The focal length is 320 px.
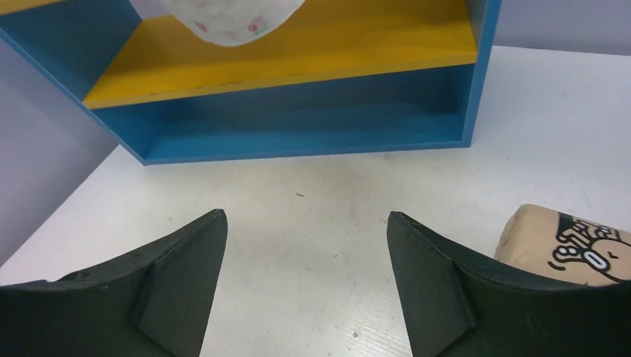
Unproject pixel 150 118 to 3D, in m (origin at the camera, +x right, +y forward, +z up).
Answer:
(-0.279, 0.552, 0.102)

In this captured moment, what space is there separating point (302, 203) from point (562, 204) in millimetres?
293

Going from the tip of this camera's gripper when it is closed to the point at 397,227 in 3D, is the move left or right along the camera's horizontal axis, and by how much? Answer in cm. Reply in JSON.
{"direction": "right", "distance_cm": 3.8}

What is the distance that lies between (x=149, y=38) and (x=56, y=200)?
0.340 meters

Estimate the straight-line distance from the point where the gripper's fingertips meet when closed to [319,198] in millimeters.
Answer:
275

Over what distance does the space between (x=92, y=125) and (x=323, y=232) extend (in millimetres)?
499

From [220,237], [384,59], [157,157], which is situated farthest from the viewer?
[157,157]

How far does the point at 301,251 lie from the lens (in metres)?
0.386

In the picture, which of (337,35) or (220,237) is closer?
(220,237)

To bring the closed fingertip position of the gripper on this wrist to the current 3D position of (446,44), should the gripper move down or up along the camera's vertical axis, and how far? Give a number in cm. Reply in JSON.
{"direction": "up", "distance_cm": 15.2}

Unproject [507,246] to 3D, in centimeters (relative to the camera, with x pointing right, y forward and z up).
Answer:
(15.1, 24.9, -5.3)

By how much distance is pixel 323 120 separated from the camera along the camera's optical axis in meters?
0.491

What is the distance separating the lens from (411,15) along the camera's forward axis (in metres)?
0.361

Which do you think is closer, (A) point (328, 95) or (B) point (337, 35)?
(B) point (337, 35)

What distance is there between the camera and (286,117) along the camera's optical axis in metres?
0.515

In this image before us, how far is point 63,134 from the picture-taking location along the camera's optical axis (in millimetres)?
560

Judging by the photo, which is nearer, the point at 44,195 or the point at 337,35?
the point at 337,35

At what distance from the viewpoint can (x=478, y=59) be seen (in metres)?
0.309

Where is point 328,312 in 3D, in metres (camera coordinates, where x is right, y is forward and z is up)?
(0.016, 0.339, -0.141)

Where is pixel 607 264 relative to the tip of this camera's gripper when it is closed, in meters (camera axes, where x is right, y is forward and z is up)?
(0.201, 0.065, -0.040)

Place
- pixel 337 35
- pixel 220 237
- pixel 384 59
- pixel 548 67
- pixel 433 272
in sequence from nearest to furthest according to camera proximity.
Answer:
pixel 433 272 → pixel 220 237 → pixel 384 59 → pixel 337 35 → pixel 548 67

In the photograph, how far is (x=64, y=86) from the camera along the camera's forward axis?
41.3cm

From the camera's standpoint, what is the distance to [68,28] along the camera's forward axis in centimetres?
41.8

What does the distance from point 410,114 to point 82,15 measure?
0.475m

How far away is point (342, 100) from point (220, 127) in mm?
207

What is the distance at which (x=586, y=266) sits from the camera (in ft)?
0.712

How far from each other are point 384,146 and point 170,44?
34.2 centimetres
